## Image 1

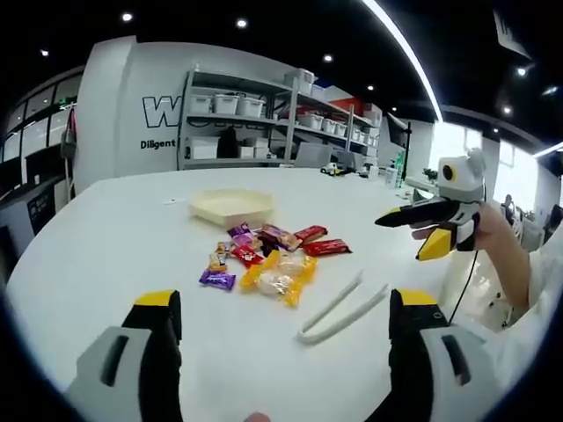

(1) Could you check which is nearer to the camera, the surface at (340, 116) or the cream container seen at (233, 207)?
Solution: the cream container seen at (233, 207)
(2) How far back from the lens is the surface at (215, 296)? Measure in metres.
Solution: around 0.19 meters
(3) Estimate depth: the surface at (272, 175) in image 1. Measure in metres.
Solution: around 1.00 meters
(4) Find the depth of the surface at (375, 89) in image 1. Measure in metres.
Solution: around 3.41 meters
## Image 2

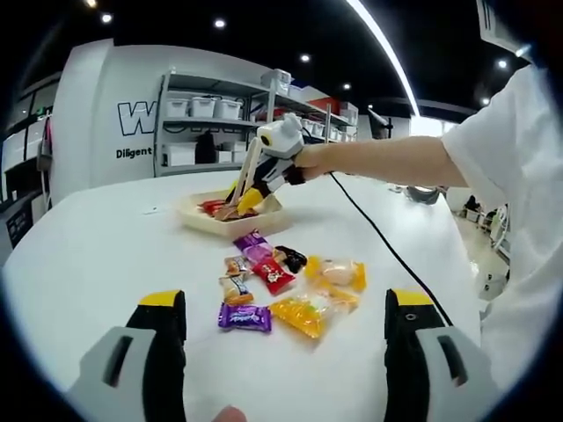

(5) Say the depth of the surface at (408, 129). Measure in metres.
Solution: around 3.98 meters
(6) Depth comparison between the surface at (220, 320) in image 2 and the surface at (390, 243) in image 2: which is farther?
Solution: the surface at (390, 243) in image 2
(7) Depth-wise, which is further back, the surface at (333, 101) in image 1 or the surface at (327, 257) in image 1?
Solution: the surface at (333, 101) in image 1
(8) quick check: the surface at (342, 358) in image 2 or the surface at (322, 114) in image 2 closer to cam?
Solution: the surface at (342, 358) in image 2
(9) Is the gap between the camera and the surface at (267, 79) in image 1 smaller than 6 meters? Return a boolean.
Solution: true
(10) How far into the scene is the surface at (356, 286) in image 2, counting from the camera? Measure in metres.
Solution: around 0.18 meters
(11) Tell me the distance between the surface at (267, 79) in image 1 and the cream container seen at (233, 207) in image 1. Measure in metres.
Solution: around 2.98 meters
